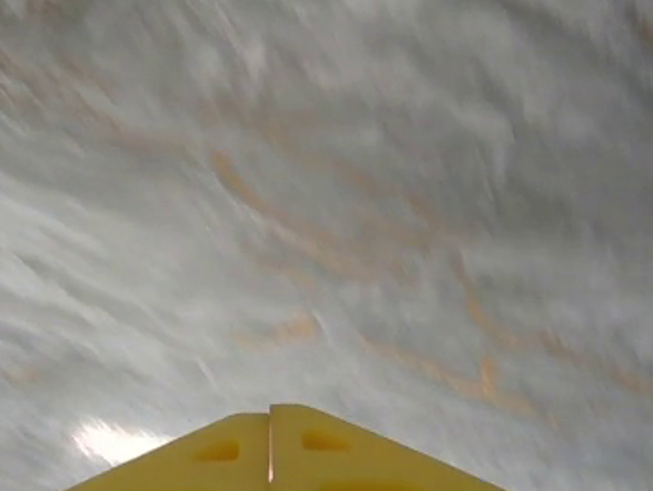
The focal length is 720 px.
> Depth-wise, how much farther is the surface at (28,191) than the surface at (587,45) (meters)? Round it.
Behind the surface at (587,45), at a greater camera distance, sits the surface at (28,191), by 0.04 m.
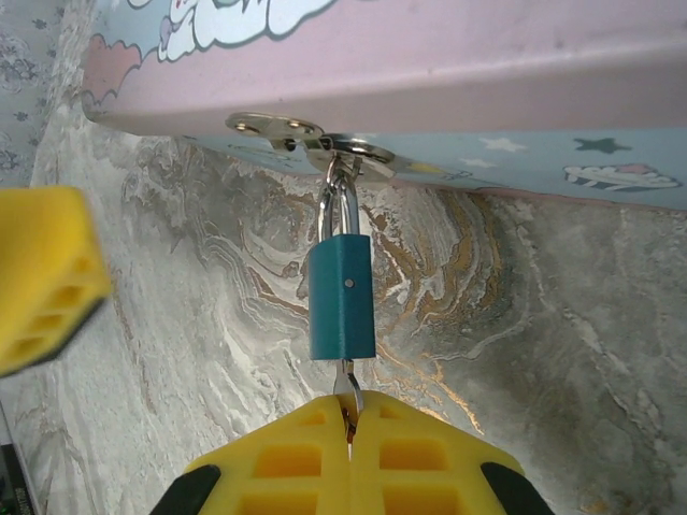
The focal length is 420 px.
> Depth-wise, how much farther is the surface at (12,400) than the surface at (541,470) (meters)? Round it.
Behind the surface at (541,470), at a greater camera distance, sits the surface at (12,400), by 0.34 m.
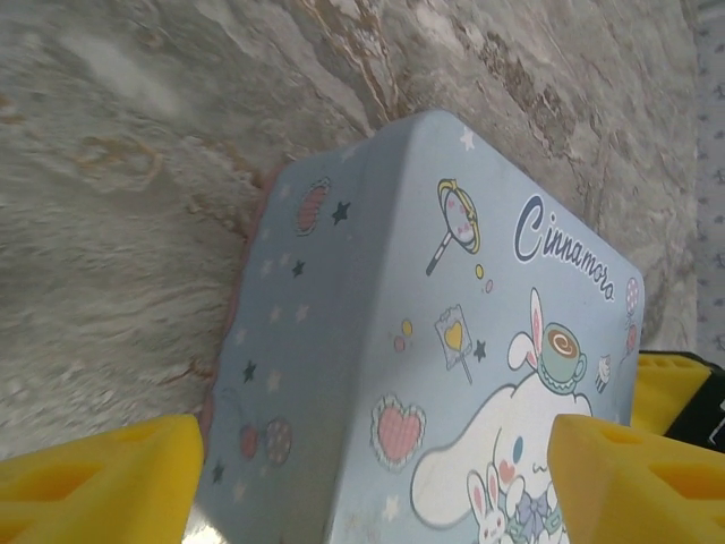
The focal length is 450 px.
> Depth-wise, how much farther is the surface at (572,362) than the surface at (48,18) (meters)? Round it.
Behind the surface at (48,18), at a greater camera distance, sits the surface at (572,362), by 0.04 m.
